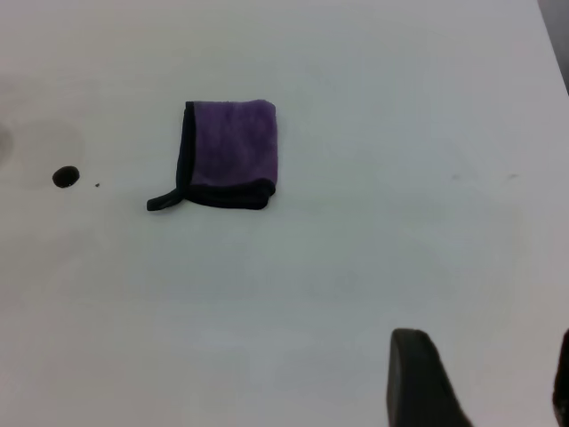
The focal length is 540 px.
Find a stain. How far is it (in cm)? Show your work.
Location: (66, 177)
Endpoints: (54, 180), (78, 172)
Apparent size = √((78 − 54)² + (180 − 172)²) = 25 px
Actual size ≈ 2.6 cm
Depth = focal length × actual size ÷ apparent size = 540 × 2.6 ÷ 25 = 56.2 cm
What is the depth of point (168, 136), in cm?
60.0
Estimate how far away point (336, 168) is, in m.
0.58
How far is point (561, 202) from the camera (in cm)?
55.2
